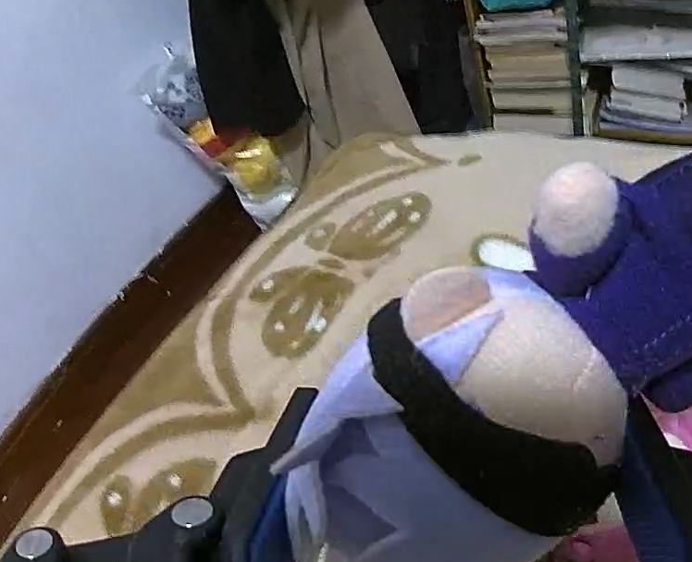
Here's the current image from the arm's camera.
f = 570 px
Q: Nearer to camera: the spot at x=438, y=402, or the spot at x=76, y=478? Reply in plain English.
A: Measured from the camera, the closer of the spot at x=438, y=402 and the spot at x=76, y=478 is the spot at x=438, y=402.
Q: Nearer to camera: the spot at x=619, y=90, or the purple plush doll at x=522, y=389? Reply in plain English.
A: Measured from the camera, the closer of the spot at x=619, y=90 and the purple plush doll at x=522, y=389 is the purple plush doll at x=522, y=389.
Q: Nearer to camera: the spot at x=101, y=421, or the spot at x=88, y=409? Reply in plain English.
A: Measured from the camera, the closer of the spot at x=101, y=421 and the spot at x=88, y=409 is the spot at x=101, y=421.
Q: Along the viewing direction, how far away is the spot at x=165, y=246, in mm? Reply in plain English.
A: The depth at the spot at x=165, y=246 is 1273 mm.
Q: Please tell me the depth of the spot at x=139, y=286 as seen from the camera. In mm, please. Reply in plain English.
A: The spot at x=139, y=286 has a depth from the camera of 1229 mm.
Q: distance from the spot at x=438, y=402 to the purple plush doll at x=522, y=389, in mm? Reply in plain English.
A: In the real scene, the spot at x=438, y=402 and the purple plush doll at x=522, y=389 are separated by 12 mm, point to point.
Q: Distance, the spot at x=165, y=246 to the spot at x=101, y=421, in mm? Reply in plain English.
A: The 3D distance between the spot at x=165, y=246 and the spot at x=101, y=421 comes to 879 mm.
